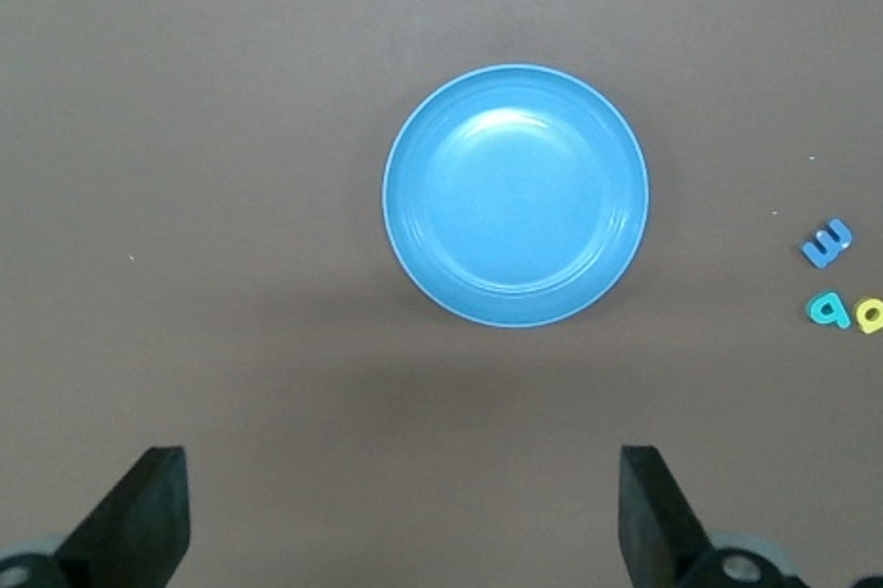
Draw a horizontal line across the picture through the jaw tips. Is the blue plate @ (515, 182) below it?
No.
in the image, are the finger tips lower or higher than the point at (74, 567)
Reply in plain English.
In the image, the finger tips appear higher than the point at (74, 567).
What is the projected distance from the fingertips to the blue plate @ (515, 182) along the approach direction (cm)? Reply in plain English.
The forward distance from the fingertips along the gripper's pointing direction to the blue plate @ (515, 182) is 40.2 cm.
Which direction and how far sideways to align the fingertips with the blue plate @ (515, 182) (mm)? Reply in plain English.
The arm's lateral step to align the jaws with the blue plate @ (515, 182) is 58 mm to the right.
